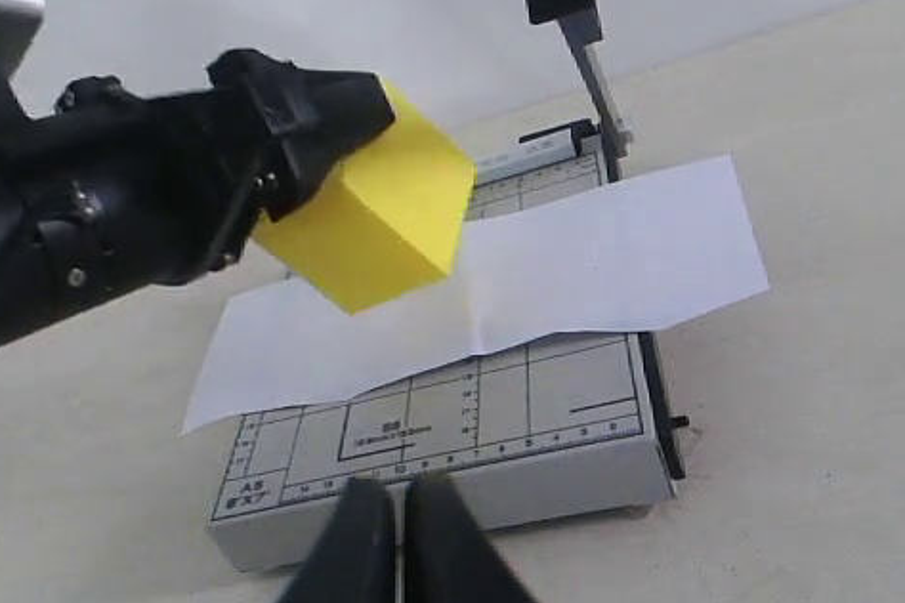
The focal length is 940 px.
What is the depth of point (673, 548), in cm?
32.4
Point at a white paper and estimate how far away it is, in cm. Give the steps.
Pixel: (644, 254)
Edges: (199, 376), (751, 225)
Apparent size = √((751 − 199)² + (376 − 225)²) = 572 px
True size ≈ 26.2 cm
Distance = focal length × true size / apparent size = 940 × 26.2 / 572 = 43.1 cm
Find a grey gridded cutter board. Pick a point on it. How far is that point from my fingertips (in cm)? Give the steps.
Where the fingertips would meet: at (394, 541), depth ≈ 12.0 cm
Grey gridded cutter board: at (543, 426), depth ≈ 33.9 cm
Ahead = object depth − fingertip depth = 33.9 − 12.0 = 21.9 cm
Right of the fingertips ≈ 5.3 cm
Down from the fingertips ≈ 1.7 cm
Straight-line distance = √(ahead² + right² + down²) = √(21.9² + 5.3² + 1.7²) = 22.6 cm
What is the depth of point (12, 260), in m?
0.267
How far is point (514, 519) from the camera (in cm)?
34.8
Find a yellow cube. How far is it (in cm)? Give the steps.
Pixel: (377, 235)
Edges: (317, 287), (452, 141)
Apparent size = √((452 − 317)² + (287 − 141)²) = 199 px
True size ≈ 8.1 cm
Distance = focal length × true size / apparent size = 940 × 8.1 / 199 = 38.3 cm
